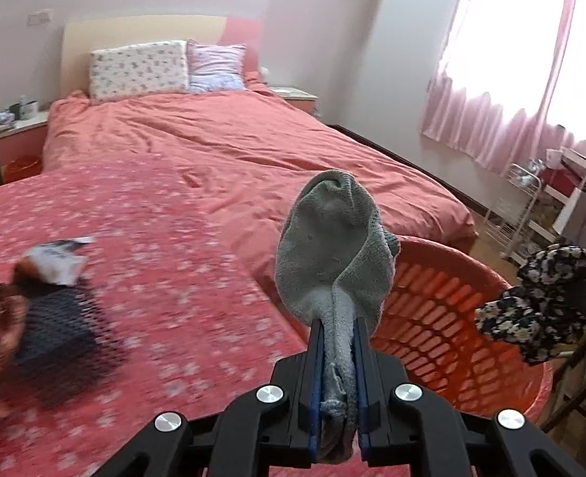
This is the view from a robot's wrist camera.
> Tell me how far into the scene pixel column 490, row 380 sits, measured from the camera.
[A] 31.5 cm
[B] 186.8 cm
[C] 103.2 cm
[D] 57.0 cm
[A]
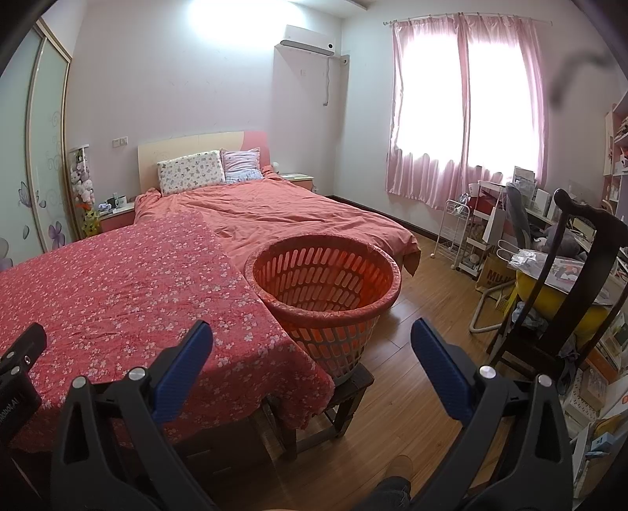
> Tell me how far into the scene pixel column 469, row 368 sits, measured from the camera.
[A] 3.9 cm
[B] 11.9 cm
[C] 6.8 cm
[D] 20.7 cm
[C]
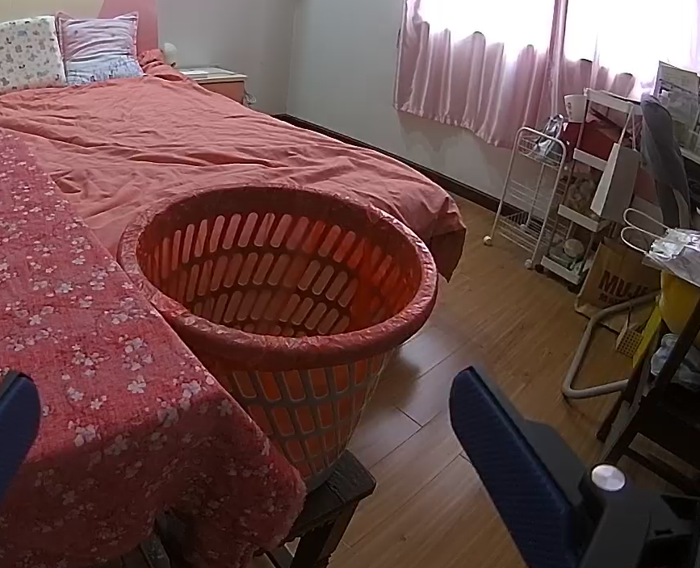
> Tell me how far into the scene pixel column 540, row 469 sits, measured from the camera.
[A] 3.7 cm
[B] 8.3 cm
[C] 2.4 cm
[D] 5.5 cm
[B]
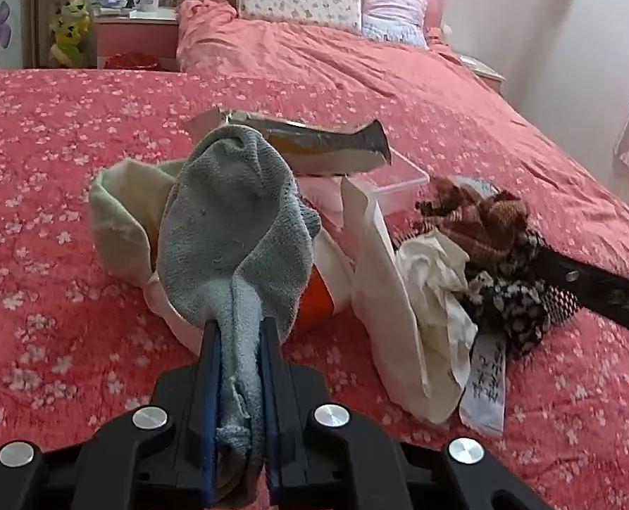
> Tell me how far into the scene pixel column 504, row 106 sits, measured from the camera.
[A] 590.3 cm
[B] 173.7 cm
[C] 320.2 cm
[B]
